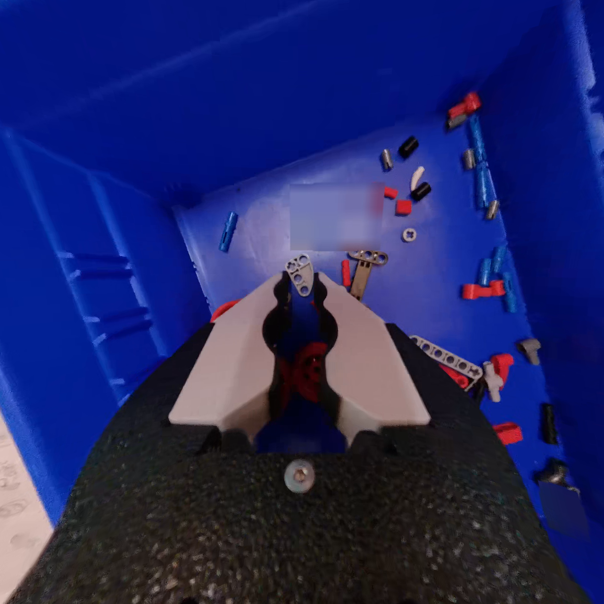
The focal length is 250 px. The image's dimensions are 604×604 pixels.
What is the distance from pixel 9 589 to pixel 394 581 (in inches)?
8.68

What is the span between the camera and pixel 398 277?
6.04 inches

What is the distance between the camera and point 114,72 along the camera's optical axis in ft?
0.243

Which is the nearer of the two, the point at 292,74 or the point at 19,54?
the point at 19,54

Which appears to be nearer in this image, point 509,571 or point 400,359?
point 509,571

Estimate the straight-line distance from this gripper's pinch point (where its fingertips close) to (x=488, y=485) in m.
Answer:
0.120

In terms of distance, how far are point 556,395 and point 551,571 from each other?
0.152m

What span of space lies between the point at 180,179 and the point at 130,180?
0.075ft

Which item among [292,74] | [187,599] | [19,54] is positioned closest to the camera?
[187,599]

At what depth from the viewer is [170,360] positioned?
8.0 cm

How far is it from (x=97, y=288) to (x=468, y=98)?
0.647 feet

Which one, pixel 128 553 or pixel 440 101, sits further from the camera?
pixel 440 101

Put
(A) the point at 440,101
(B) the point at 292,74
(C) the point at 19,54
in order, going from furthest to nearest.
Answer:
1. (A) the point at 440,101
2. (B) the point at 292,74
3. (C) the point at 19,54

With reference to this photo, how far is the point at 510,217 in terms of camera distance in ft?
0.461

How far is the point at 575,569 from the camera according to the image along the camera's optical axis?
141 mm

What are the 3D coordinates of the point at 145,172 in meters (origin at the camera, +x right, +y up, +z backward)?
(-0.073, 0.061, -0.119)

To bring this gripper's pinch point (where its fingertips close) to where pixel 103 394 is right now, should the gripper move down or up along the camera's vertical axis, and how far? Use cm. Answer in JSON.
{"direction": "down", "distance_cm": 4.6}

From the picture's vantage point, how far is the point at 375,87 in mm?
112

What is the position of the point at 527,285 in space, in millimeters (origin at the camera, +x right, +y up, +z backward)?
(128, 10, -145)

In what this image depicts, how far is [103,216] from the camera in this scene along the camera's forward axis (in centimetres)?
10.6

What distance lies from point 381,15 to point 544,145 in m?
0.091

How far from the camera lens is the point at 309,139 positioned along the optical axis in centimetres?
13.3

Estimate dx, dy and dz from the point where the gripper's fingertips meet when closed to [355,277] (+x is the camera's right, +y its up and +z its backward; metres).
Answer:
(0.032, 0.000, 0.003)

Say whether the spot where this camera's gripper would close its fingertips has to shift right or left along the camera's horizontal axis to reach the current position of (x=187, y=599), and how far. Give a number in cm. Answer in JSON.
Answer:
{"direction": "left", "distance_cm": 1.7}

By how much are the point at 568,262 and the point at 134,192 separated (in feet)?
0.694

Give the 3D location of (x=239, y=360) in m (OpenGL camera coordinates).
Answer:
(-0.020, -0.019, -0.080)

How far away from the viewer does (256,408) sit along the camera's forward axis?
0.227 feet
